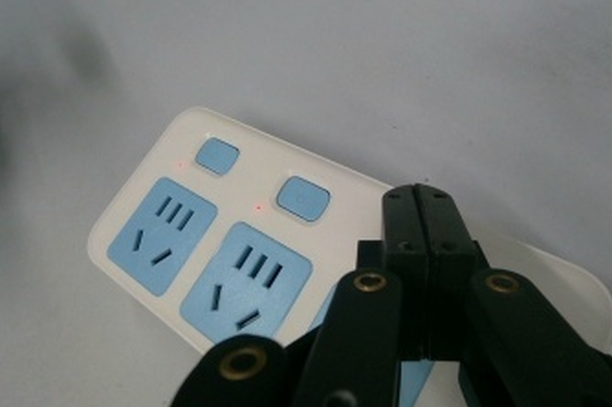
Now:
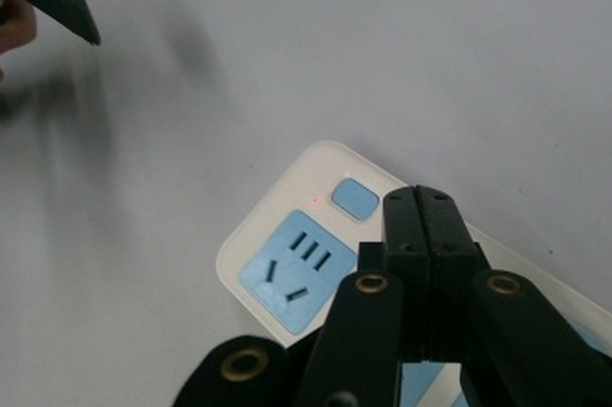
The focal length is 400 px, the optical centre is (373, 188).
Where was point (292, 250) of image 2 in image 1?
[158, 215]
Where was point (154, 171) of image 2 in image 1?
[52, 177]
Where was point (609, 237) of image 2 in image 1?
[480, 155]
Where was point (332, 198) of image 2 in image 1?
[196, 160]
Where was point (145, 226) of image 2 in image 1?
[43, 232]
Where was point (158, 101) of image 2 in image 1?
[55, 111]
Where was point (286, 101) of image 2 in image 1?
[176, 88]
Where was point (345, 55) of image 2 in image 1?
[230, 35]
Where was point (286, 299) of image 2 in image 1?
[151, 264]
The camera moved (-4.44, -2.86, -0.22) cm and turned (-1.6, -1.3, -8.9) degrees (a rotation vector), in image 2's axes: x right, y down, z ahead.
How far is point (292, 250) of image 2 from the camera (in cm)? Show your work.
Same point in image 1: (158, 215)
Lens distortion: small
Corrected for the turn = (158, 215) rotated by (1.6, 1.3, 8.9) degrees = (169, 171)
Parallax in x = 169 - 292 = -123 px
Pixels from centre = 169 - 373 = -204 px
Depth = (focal length * move right - pixels from centre * move ahead) / parallax = (400 * (-4.44) - (-204) * (-0.22)) / (-123) = (-1776 - 44.88) / (-123) = -1820.88 / (-123) = 14.8 cm
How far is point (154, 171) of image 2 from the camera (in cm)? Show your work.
Same point in image 1: (52, 177)
Lens distortion: small
Corrected for the turn = (52, 177) rotated by (1.6, 1.3, 8.9) degrees = (72, 118)
Parallax in x = 72 - 154 = -82 px
Pixels from centre = 72 - 373 = -301 px
Depth = (focal length * move right - pixels from centre * move ahead) / parallax = (400 * (-4.44) - (-301) * (-0.22)) / (-82) = (-1776 - 66.22) / (-82) = -1842.22 / (-82) = 22.5 cm
